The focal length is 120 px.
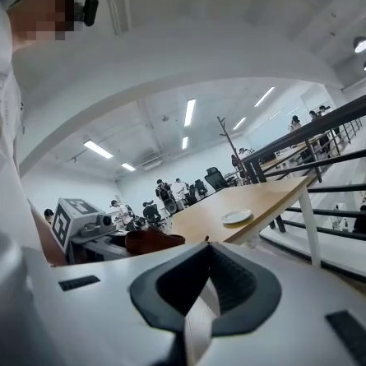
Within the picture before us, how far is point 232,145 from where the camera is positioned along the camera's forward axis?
1.587m

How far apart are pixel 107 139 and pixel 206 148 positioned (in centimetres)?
399.0

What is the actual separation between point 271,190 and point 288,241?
759 mm

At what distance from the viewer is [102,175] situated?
16.269 ft

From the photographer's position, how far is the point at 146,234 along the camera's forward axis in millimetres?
162

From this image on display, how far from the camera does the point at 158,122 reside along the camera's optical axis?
388.7cm

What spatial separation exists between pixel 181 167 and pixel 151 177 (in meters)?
1.409

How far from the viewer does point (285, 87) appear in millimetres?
3006

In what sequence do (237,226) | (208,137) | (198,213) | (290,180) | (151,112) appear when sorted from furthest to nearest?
(208,137) → (151,112) → (198,213) → (290,180) → (237,226)

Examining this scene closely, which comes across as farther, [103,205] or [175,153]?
[175,153]

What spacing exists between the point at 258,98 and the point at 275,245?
557.9 centimetres

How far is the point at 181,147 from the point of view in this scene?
5.627m

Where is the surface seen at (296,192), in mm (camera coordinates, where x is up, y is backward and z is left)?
(-50, -449, -549)

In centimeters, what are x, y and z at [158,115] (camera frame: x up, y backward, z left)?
(205.0, -356.9, 80.8)

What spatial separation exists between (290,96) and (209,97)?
10.315ft

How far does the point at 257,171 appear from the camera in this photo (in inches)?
40.50

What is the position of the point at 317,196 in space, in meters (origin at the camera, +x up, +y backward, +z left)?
(-0.196, -1.145, -1.905)

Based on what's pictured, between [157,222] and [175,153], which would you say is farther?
[175,153]

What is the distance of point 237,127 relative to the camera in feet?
16.921

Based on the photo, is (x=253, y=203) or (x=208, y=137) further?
(x=208, y=137)

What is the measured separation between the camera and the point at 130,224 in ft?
12.313

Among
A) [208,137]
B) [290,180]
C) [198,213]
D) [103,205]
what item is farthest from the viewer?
[208,137]

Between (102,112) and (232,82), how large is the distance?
142.49 inches
